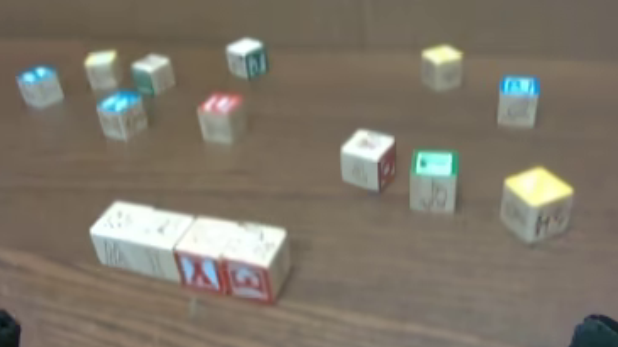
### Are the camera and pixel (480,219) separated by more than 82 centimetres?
No.

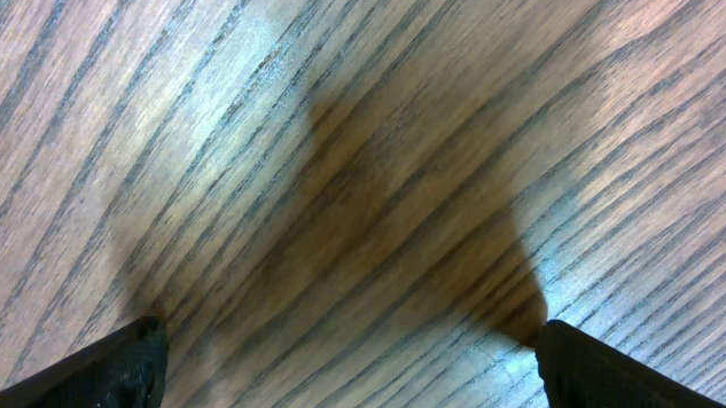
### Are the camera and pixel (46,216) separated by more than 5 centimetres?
Yes.

